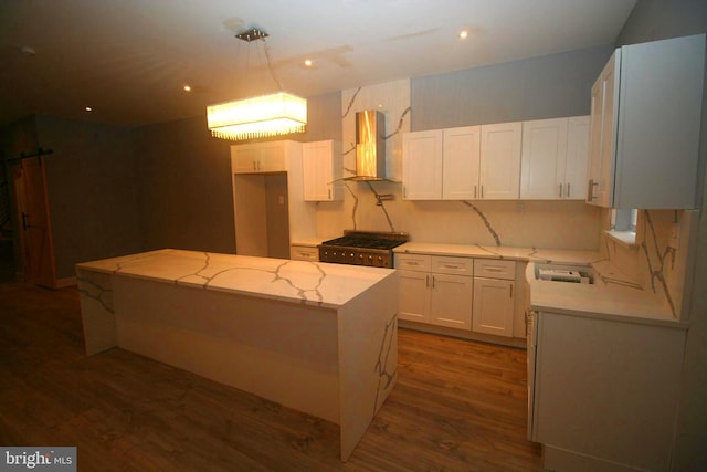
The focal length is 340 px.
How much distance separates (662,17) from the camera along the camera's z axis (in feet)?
6.15

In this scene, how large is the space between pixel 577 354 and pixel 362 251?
2.15 m

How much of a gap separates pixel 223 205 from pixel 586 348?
16.7 feet

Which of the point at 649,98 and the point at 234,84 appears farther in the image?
the point at 234,84

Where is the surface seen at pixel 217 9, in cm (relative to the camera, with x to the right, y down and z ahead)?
(-91, -151, 225)

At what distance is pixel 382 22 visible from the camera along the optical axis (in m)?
2.47

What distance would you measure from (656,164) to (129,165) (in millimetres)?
7378

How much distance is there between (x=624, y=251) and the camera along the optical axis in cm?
241

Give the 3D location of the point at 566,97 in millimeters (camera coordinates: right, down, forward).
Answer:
(1968, -1278, 3113)

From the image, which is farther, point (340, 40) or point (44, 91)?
point (44, 91)

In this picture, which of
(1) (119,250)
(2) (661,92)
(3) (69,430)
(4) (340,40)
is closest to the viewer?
(2) (661,92)

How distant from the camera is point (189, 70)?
3.35 metres

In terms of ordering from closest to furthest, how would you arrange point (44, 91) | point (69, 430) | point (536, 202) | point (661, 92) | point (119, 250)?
point (661, 92)
point (69, 430)
point (536, 202)
point (44, 91)
point (119, 250)

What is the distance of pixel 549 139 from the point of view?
2939 millimetres

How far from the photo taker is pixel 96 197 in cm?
578

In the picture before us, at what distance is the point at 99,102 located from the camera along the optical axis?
447cm

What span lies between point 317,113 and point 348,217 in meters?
1.41

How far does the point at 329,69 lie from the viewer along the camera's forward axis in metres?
3.41

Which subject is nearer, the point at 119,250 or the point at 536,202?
the point at 536,202

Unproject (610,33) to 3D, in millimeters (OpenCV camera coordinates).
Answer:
(2062, -1623, 2701)

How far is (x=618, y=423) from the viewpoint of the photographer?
1633 mm

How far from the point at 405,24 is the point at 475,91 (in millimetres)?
1270

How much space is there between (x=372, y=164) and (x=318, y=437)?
262cm
